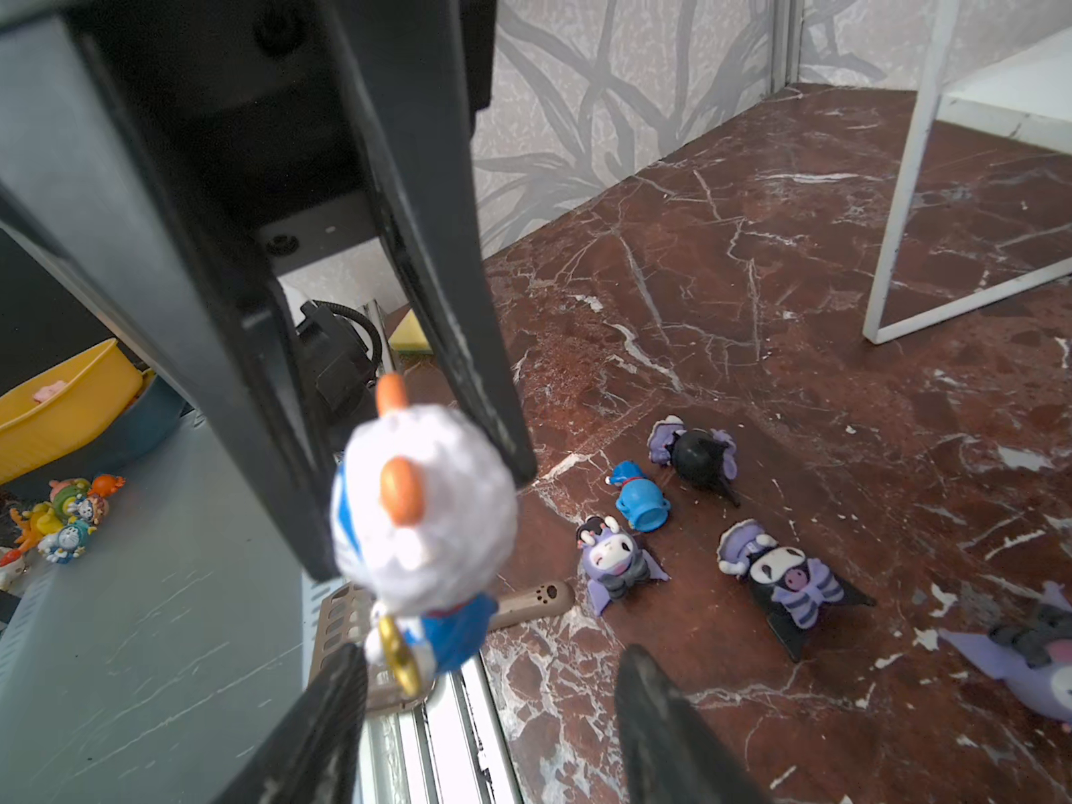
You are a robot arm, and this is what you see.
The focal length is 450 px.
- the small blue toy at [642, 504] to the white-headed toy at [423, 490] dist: 0.274 m
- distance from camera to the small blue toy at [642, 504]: 0.302 m
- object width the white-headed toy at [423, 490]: 0.026 m
